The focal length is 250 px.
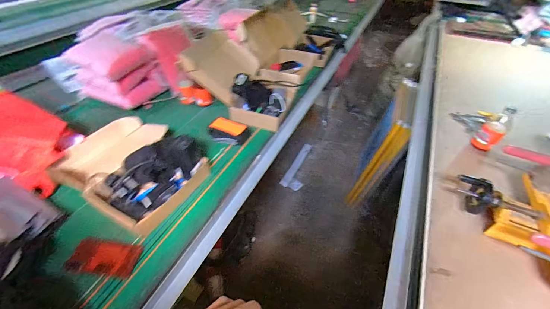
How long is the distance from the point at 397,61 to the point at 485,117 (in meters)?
1.253

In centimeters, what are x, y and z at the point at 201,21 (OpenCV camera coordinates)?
(-52.6, -94.5, 175.4)

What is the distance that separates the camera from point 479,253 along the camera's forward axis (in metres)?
0.602

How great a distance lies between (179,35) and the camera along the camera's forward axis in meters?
1.102

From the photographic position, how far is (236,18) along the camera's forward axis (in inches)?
48.91

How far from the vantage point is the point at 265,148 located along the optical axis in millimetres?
901

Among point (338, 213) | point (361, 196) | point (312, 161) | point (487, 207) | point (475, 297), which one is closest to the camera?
point (475, 297)

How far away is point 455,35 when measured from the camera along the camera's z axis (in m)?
1.666

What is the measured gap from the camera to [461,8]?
1815 mm

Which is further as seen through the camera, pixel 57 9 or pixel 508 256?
pixel 57 9

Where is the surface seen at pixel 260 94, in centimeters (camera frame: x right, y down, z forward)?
(-6.1, -25.6, 105.0)

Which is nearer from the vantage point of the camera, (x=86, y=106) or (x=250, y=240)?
(x=86, y=106)

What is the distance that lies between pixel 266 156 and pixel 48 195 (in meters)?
0.665

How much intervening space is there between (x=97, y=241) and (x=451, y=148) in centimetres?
114.9

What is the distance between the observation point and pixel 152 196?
691mm

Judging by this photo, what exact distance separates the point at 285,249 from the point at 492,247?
1.067 metres

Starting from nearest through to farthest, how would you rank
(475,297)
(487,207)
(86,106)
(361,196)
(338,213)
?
(475,297), (487,207), (86,106), (361,196), (338,213)

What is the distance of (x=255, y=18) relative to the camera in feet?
3.973

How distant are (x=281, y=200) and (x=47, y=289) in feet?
4.215

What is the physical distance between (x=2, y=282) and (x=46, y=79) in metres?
1.164

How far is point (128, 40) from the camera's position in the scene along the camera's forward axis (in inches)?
44.48

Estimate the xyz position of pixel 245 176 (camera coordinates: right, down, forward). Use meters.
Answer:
(-0.096, 0.073, 0.812)

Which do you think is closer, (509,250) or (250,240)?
(509,250)
